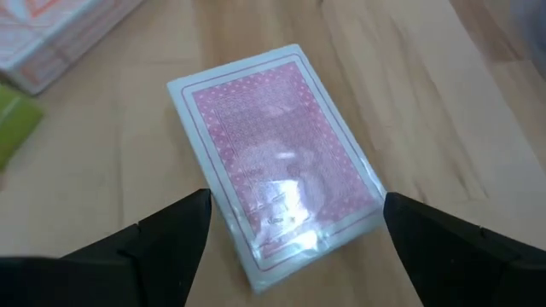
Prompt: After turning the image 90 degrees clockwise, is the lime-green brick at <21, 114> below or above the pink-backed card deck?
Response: Above

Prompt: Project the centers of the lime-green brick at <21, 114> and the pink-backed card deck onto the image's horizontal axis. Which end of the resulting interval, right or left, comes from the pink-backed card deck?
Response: Right

